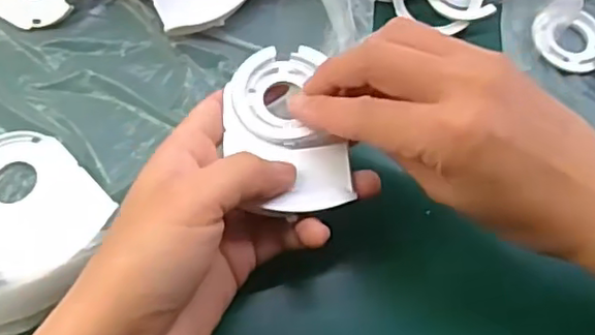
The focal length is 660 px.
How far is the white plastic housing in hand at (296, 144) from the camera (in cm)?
30.0
